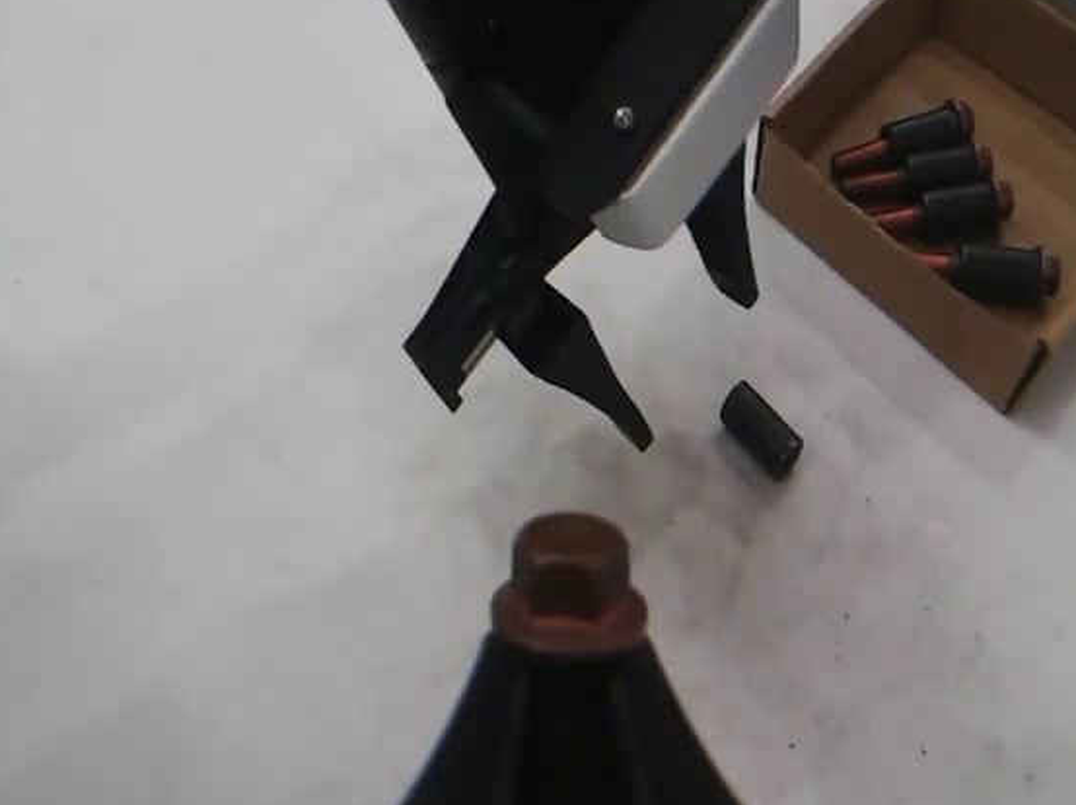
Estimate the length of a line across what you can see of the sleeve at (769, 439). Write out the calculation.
Real size: about 3.7 cm
Endpoints: (728, 396), (794, 465)
Size in the image = sqrt((794 - 728)^2 + (465 - 396)^2) = 95 px
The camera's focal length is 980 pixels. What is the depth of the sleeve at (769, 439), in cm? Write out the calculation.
Depth = focal length * real size / size in the image = 980 * 3.7 / 95 = 38.2 cm
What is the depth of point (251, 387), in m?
0.418
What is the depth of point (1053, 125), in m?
0.461
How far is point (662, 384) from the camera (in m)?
0.411
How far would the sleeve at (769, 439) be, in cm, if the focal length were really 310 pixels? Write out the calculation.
Depth = focal length * real size / size in the image = 310 * 3.7 / 95 = 12.1 cm
